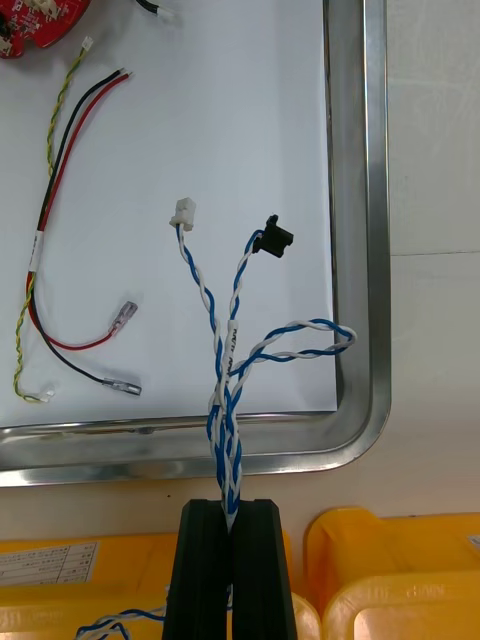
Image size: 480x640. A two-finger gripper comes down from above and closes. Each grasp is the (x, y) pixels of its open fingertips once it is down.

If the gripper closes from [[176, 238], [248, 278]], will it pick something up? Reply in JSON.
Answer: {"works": false, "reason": "slips"}

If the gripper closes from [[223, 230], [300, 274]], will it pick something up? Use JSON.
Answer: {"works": true}

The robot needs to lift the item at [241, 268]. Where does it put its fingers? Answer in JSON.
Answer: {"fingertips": [[207, 238], [304, 286]]}

